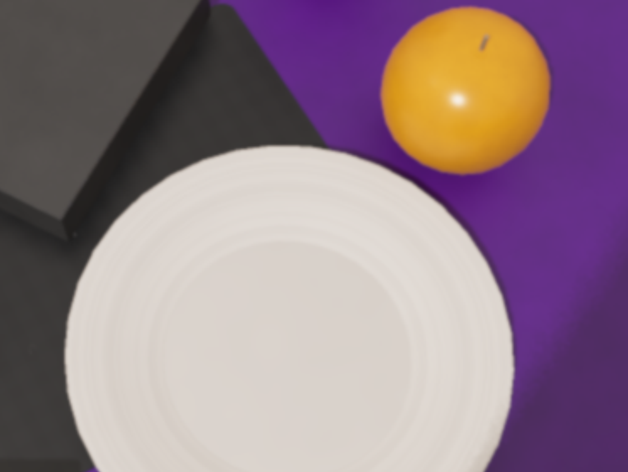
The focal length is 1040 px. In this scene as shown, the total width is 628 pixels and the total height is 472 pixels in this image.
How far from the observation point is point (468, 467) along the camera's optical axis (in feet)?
1.578

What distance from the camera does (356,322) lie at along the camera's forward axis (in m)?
0.522

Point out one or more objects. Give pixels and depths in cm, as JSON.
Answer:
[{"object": "plate", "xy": [288, 361], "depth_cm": 51.1}]

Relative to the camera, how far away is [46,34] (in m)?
0.545

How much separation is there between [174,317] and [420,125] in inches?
6.03

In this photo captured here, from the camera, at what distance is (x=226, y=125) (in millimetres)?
565

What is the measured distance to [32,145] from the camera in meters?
0.519

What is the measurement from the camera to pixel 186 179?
0.527 meters

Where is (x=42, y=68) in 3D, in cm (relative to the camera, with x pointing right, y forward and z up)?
(-14.1, 53.7, 8.7)

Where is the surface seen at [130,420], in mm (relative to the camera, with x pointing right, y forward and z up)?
(-86, 484, -87)

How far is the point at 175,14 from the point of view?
556 mm

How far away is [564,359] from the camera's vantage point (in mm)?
529
